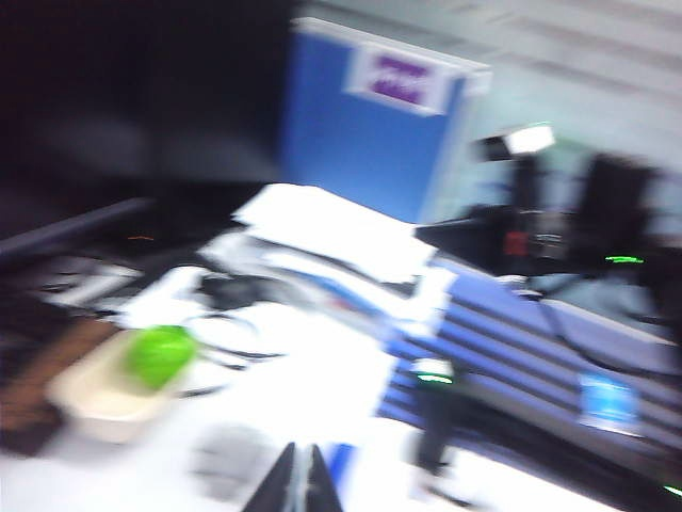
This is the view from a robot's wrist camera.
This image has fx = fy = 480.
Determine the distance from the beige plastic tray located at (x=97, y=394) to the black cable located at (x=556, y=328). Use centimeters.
81.3
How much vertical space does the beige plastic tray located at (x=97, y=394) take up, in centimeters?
7.3
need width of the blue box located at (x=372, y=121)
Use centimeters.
37.6
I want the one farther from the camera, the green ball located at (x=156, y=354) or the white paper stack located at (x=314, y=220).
white paper stack
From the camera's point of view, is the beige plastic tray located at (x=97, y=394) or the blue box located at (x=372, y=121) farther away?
blue box
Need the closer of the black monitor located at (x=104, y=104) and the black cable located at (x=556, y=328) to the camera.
black monitor
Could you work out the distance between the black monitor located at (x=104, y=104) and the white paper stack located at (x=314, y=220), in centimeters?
44.1
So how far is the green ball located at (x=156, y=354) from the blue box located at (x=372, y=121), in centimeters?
63.3
